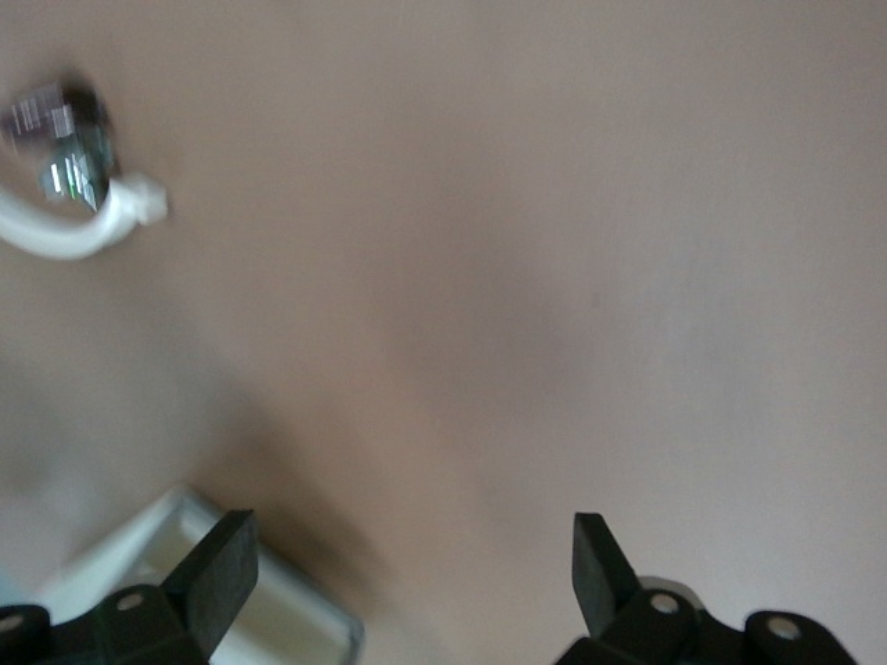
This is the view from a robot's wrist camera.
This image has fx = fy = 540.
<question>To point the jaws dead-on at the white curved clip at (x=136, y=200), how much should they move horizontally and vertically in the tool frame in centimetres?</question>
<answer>left: 20.1 cm, up: 13.8 cm</answer>
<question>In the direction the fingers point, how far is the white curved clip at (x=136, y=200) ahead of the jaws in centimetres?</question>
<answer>about 20.8 cm</answer>
